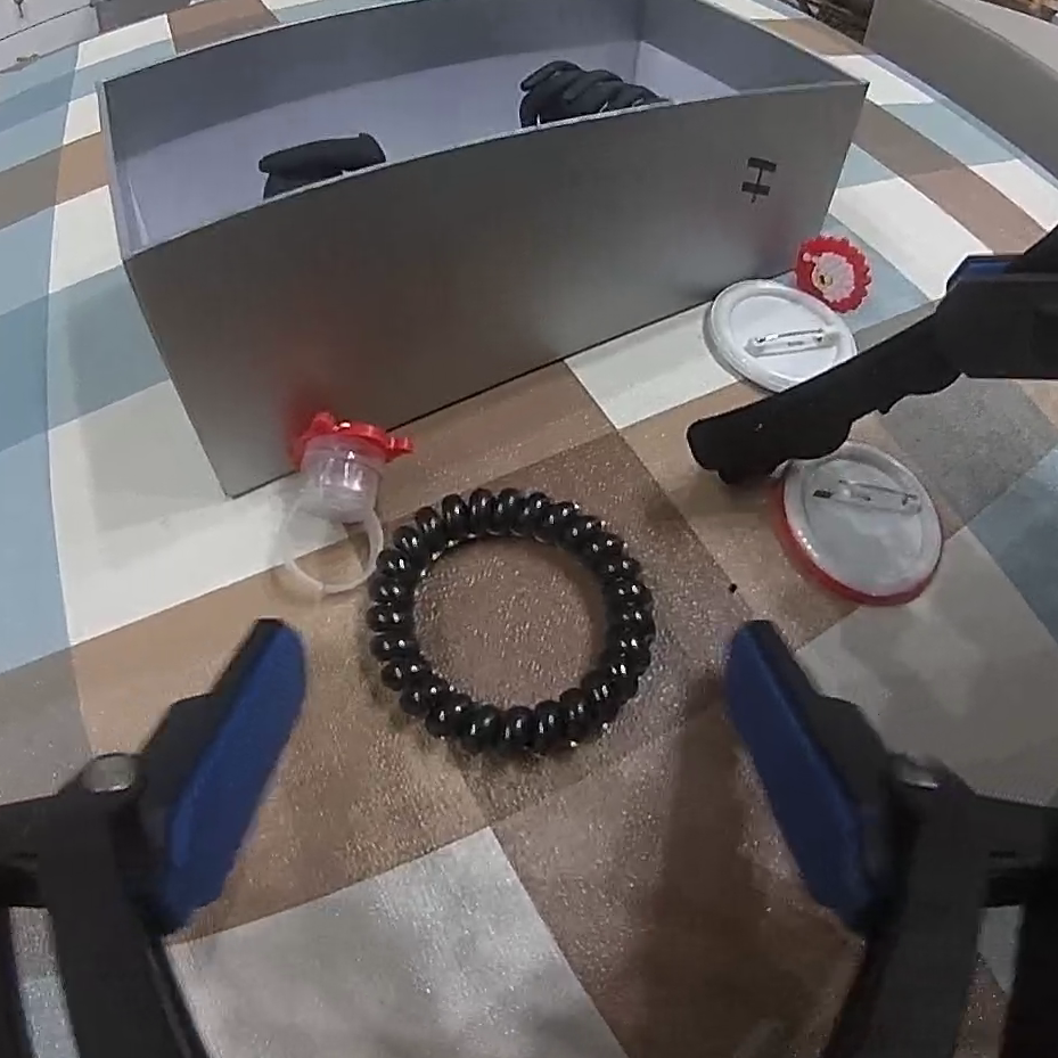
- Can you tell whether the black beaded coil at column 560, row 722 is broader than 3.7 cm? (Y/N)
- Y
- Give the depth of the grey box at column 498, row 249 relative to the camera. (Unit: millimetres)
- Its depth is about 129 mm.
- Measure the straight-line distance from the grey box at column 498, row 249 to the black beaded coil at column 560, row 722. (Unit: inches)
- Looks like 3 in.
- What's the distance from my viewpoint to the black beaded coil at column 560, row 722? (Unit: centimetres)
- The camera is 11 cm from the black beaded coil at column 560, row 722.
